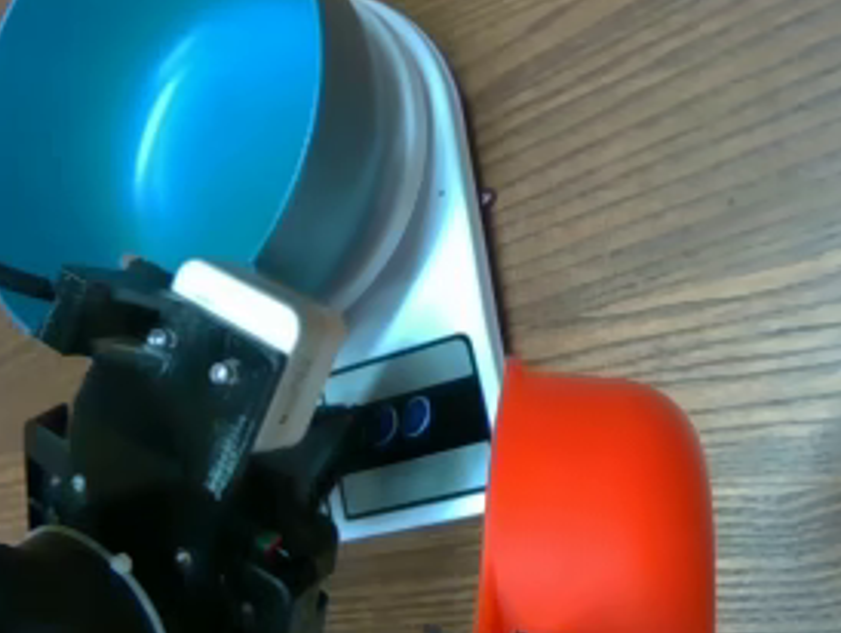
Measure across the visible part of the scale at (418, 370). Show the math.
Real span ≈ 18.2 cm
Edges: (405, 530), (435, 46)
Span in pixels = √((435 − 405)² + (530 − 46)²) = 485 px
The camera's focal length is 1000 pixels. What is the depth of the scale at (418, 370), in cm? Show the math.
Depth = focal length × real span / span in pixels = 1000 × 18.2 / 485 = 37.5 cm
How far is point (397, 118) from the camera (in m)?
0.356
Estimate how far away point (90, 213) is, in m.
0.399
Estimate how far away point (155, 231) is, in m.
0.407
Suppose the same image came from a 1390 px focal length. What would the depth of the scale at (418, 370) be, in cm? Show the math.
Depth = focal length × real span / span in pixels = 1390 × 18.2 / 485 = 52.2 cm
